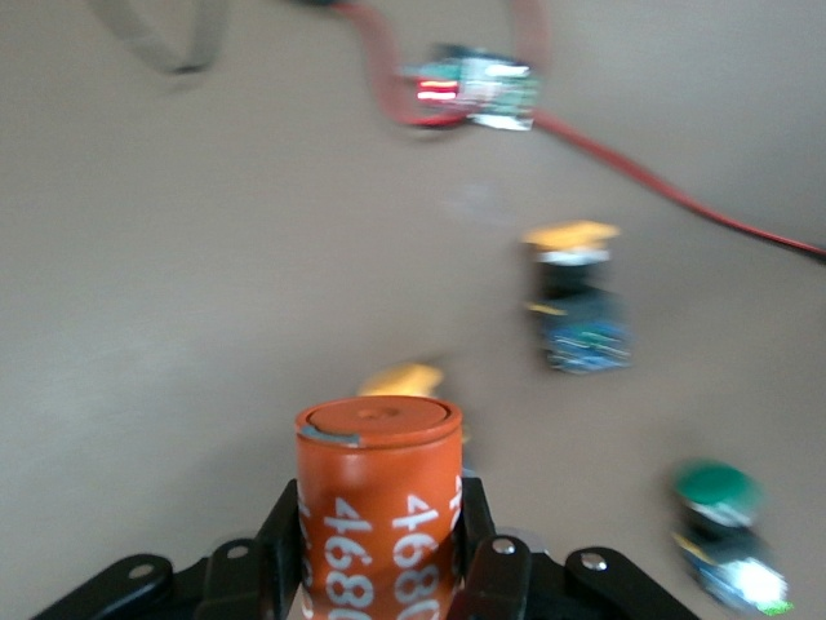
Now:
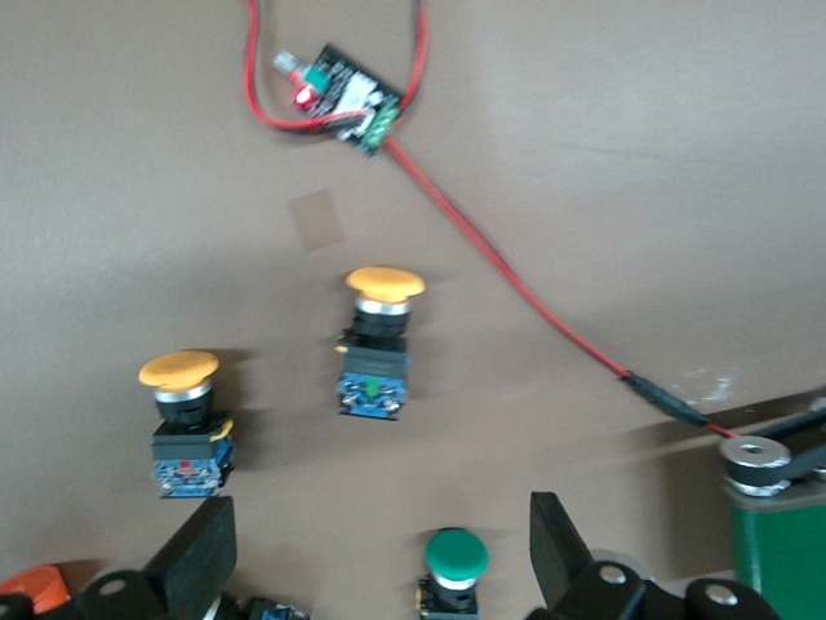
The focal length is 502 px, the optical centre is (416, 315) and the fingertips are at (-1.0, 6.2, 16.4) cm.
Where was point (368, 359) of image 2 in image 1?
[574, 311]
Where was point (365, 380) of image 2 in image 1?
[578, 332]
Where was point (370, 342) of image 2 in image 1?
[567, 294]
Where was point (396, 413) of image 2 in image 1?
[616, 357]
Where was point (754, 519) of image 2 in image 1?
out of view
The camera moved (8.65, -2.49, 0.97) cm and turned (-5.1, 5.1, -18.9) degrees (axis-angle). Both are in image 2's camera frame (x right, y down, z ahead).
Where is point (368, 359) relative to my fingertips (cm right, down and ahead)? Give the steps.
Same point in image 1: (574, 311)
Lens distortion: small
Without the rotation = (574, 311) rotated by (5.1, -5.1, 18.9) degrees = (527, 311)
Parallax in x = 527 - 368 = 159 px
Pixels from centre = 527 - 416 = 111 px
Depth = (focal length × move right - pixels from centre × move ahead) / parallax = (502 × 8.65 - 111 × 0.97) / 159 = (4342.3 - 107.67) / 159 = 4234.63 / 159 = 26.6 cm
Right of the camera = (x - centre x) × depth / focal length = (368 - 416) × 26.6 / 502 = -2.5 cm
Down from the camera = (y - centre y) × depth / focal length = (359 - 315) × 26.6 / 502 = 2.3 cm
Offset = (right, down, depth) - fingertips = (-2.5, 2.3, 26.6) - (-1.0, 6.2, 16.4) = (-1.5, -3.9, 10.2) cm
Between the fingers? no
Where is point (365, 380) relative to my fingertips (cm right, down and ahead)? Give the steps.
Same point in image 1: (578, 332)
Lens distortion: small
Without the rotation = (578, 332) rotated by (5.1, -5.1, 18.9) degrees = (524, 331)
Parallax in x = 524 - 365 = 159 px
Pixels from centre = 524 - 416 = 108 px
Depth = (focal length × move right - pixels from centre × move ahead) / parallax = (502 × 8.65 - 108 × 0.97) / 159 = (4342.3 - 104.76) / 159 = 4237.54 / 159 = 26.7 cm
Right of the camera = (x - centre x) × depth / focal length = (365 - 416) × 26.7 / 502 = -2.7 cm
Down from the camera = (y - centre y) × depth / focal length = (380 - 315) × 26.7 / 502 = 3.5 cm
Offset = (right, down, depth) - fingertips = (-2.7, 3.5, 26.7) - (-1.0, 6.2, 16.4) = (-1.7, -2.7, 10.3) cm
Between the fingers? no
